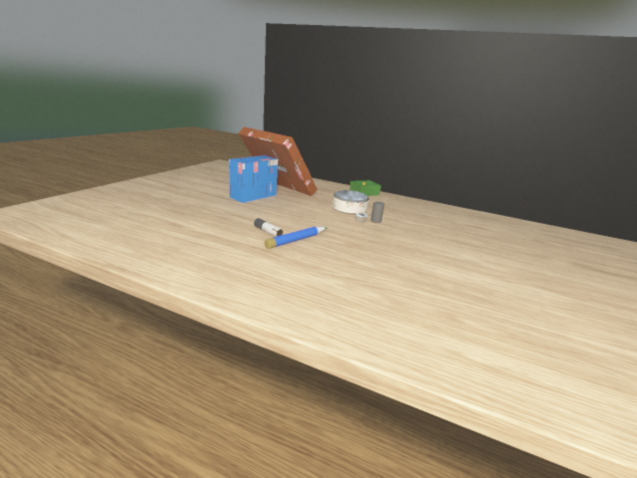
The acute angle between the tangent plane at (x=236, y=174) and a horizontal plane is 90°.
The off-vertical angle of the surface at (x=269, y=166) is 0°.
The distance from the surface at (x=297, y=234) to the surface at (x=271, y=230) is 5 cm.
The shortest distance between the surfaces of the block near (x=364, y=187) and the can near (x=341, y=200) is 8 cm.
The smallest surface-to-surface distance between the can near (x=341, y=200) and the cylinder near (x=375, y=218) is 3 cm.
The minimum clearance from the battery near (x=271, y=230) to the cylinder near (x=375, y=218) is 22 cm.
